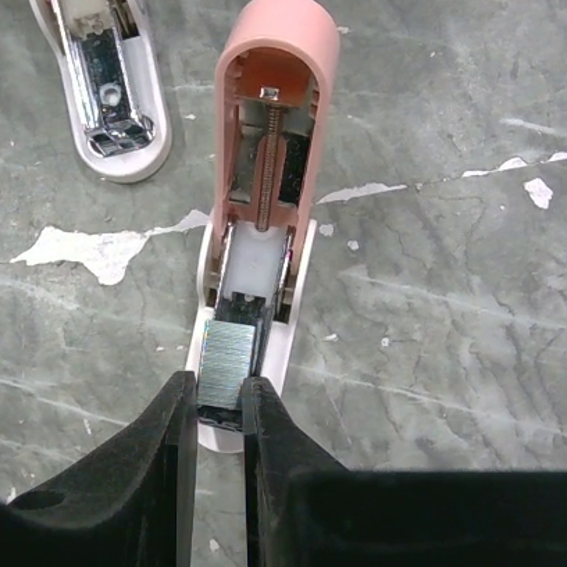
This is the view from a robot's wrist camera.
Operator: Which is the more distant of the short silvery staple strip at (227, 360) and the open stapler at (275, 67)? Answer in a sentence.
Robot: Comparing the open stapler at (275, 67) and the short silvery staple strip at (227, 360), the more distant object is the short silvery staple strip.
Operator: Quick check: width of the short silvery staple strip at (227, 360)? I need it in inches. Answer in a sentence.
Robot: Side to side, the width of the short silvery staple strip at (227, 360) is about 0.5 inches.
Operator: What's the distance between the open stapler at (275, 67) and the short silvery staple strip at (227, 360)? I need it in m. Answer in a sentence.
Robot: A string stretched from the open stapler at (275, 67) to the short silvery staple strip at (227, 360) would measure 0.075 metres.
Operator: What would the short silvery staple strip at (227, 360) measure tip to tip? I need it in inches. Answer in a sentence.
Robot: The longest side of the short silvery staple strip at (227, 360) is approximately 0.9 inches.
